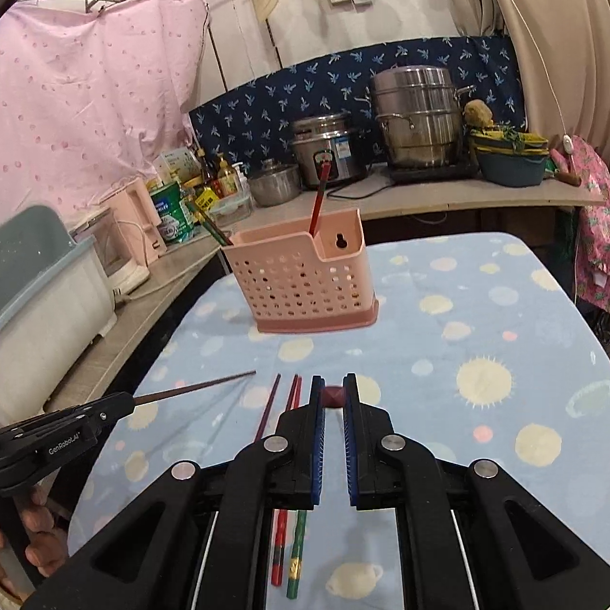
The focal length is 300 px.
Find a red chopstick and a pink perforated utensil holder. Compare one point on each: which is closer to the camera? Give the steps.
Red chopstick: at (278, 559), depth ≈ 18.1 cm
Pink perforated utensil holder: at (299, 282), depth ≈ 37.8 cm
Comparison: 18.1 < 37.8
Closer to the camera: red chopstick
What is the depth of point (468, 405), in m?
0.264
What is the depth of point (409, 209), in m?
0.660
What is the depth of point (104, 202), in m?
0.599
